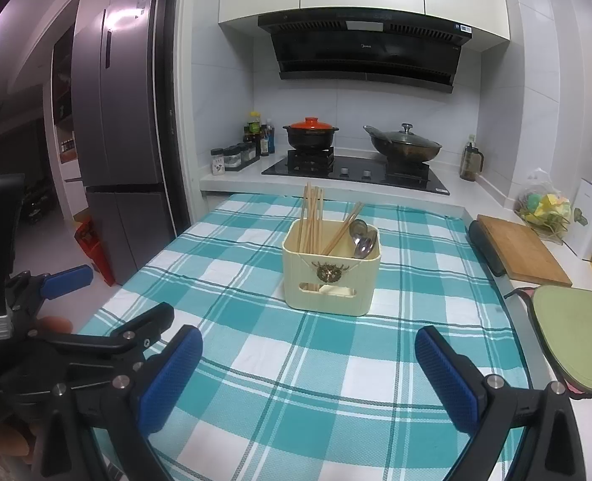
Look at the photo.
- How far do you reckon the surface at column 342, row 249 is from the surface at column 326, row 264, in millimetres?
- They're about 122 millimetres apart.
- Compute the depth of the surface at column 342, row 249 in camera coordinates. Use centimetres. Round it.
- 50 centimetres.
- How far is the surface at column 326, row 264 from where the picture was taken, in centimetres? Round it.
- About 39 centimetres from the camera.
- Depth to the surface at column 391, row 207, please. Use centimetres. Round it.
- Looks like 83 centimetres.
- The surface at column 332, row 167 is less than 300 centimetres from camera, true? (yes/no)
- yes
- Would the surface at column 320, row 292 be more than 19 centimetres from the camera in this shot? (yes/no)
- yes
